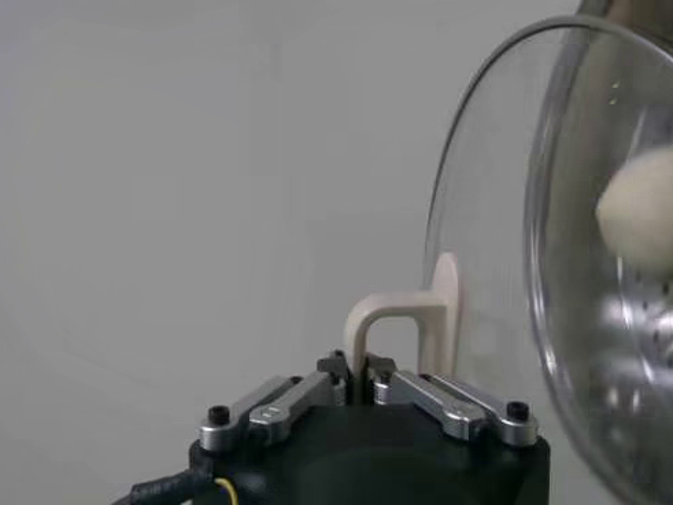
Query: Does the gap between the lens and the spot at (85, 309) exceed 20 cm?
Result: Yes.
Query: What's the distance to the spot at (126, 216) from the camera position? [centimetres]
Result: 55.6 cm.
Query: What distance separates the spot at (21, 106) from the spot at (10, 243)? [centimetres]
Result: 17.2 cm.
Query: Please report the distance between the lens and the spot at (10, 243). [centimetres]
Result: 56.5 cm.
Query: Depth estimate for the spot at (58, 303), please. [centimetres]
Result: 57.1 cm.
Query: Quick one: depth of the spot at (195, 198)? [centimetres]
Result: 54.9 cm.
